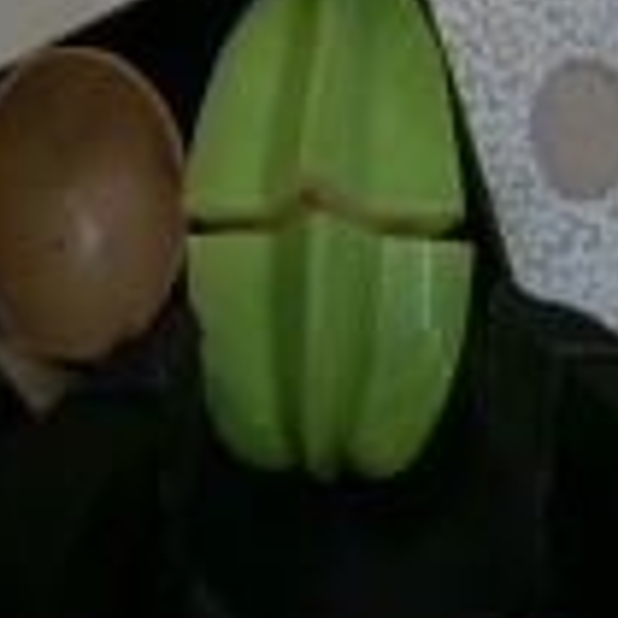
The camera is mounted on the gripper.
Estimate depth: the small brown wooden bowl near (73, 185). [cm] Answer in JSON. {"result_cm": 17.4}
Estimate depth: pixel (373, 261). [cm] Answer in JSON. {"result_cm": 13.4}
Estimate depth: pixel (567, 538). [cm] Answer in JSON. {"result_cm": 12.2}
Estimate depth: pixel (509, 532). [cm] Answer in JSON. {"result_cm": 16.7}
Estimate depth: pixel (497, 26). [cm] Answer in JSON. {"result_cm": 15.5}
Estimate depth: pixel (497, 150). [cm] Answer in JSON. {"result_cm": 15.4}
